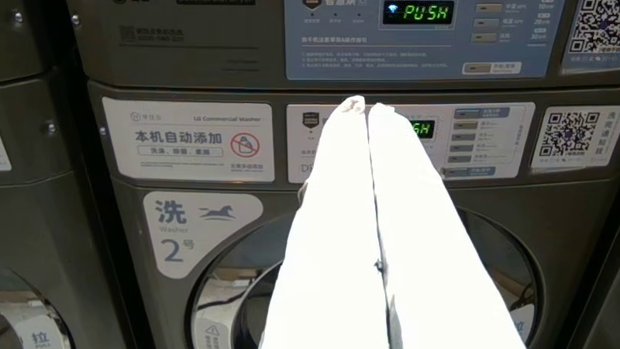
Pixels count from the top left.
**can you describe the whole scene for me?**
it looks like a laundry area with dark grey machines stacked and lined up side by side, with control panels, chinese stickers and qr codes on them. a pair of white gripper fingers reaches up the middle, covering part of a round door and a panel.

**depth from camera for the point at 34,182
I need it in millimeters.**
624

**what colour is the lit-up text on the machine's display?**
bright green

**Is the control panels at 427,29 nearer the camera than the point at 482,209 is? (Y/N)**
Y

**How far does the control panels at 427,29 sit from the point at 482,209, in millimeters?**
257

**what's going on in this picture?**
a gripper with two long white fingers is held up in front of a dark grey commercial washing machine with chinese labels on it.

